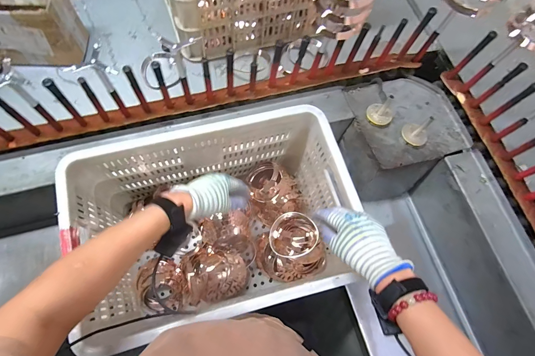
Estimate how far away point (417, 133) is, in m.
0.659
